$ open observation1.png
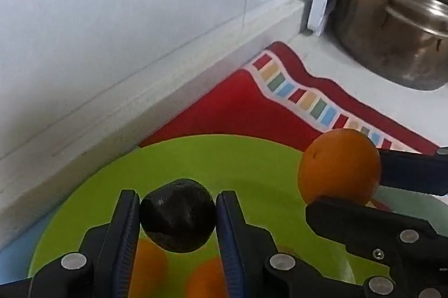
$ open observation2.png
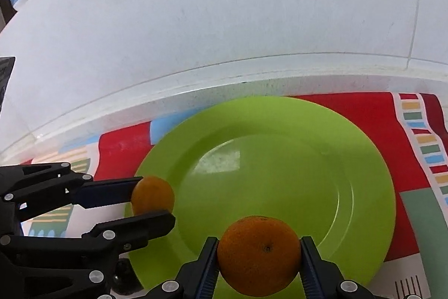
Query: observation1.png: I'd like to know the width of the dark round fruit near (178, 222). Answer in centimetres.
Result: 2.7 cm.
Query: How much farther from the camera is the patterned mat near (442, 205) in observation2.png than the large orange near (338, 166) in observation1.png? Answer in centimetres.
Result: 3.2 cm.
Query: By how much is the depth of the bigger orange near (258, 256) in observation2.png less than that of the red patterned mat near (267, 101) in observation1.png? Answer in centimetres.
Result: 19.0 cm.
